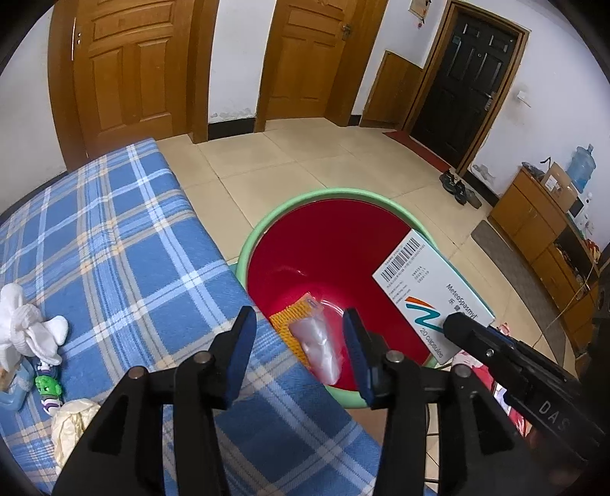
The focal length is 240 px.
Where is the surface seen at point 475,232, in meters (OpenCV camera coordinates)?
(1.261, -0.149, 1.365)

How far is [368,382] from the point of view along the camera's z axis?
0.07 metres

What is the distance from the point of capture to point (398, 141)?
213.9 cm

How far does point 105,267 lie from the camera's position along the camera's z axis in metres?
0.15

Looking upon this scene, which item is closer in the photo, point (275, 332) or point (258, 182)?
point (275, 332)

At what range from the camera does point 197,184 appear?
42.66 inches

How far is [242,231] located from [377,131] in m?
2.03

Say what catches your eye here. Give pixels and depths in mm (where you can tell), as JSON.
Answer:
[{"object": "white crumpled rag", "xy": [27, 328]}, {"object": "pale crumpled wad", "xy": [73, 424]}, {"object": "clear crumpled plastic bag", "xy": [318, 343]}, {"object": "blue plaid cloth", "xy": [126, 260], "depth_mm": 156}, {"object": "small green toy", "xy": [48, 385]}]

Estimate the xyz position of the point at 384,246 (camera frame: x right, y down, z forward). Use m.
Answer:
(0.119, -0.009, 0.327)

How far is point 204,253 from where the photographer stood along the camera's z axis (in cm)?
17.8

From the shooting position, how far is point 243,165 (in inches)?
49.32

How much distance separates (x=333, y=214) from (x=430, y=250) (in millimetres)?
176

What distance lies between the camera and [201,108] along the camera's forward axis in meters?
1.16

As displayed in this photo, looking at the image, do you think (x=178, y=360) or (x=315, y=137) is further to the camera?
(x=315, y=137)

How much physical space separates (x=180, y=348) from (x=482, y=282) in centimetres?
146.7

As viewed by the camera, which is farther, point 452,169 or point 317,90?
point 452,169

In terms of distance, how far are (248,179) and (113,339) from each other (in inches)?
45.90

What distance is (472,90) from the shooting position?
60.70 inches
